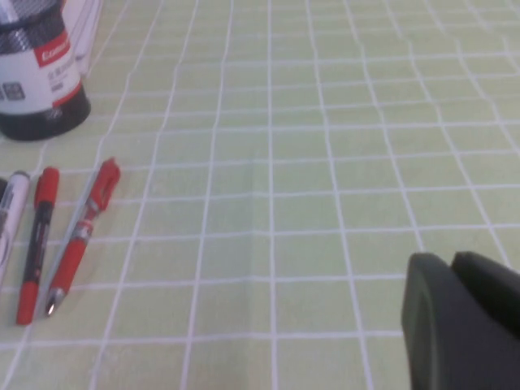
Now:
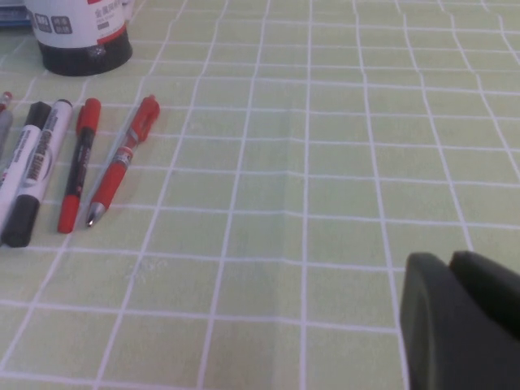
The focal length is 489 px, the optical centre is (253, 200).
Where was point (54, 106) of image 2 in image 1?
[10, 180]
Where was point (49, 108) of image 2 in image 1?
[6, 183]
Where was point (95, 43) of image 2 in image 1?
[50, 106]
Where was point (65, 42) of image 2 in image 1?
[19, 108]
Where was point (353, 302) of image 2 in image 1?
[325, 377]
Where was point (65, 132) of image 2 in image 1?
[22, 207]
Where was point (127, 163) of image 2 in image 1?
[87, 238]
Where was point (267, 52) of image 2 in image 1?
[227, 98]
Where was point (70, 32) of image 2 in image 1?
[23, 97]
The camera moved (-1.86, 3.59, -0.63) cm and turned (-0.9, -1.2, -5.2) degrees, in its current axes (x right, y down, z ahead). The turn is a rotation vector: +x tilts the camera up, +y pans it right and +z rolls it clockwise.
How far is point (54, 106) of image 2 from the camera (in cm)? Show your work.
In image 1: (10, 180)
Lens distortion: small
With the camera's turn undone = (10, 180) rotated by (0.9, 1.2, 5.2) degrees = (25, 151)
Parallax in y = 151 - 106 = 45 px
Pixels from centre = 151 - 200 = -49 px
Depth = (focal length · move down - pixels from centre · move ahead) / parallax = (489 · 3.59 - (-49) · (-0.63)) / 45 = (1755.51 - 30.87) / 45 = 1724.64 / 45 = 38.3 cm
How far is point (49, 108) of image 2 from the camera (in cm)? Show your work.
In image 1: (6, 183)
Lens distortion: small
With the camera's turn undone = (6, 183) rotated by (0.9, 1.2, 5.2) degrees = (21, 154)
Parallax in y = 154 - 108 = 46 px
Pixels from centre = 154 - 200 = -46 px
Depth = (focal length · move down - pixels from centre · move ahead) / parallax = (489 · 3.59 - (-46) · (-0.63)) / 46 = (1755.51 - 28.98) / 46 = 1726.53 / 46 = 37.5 cm
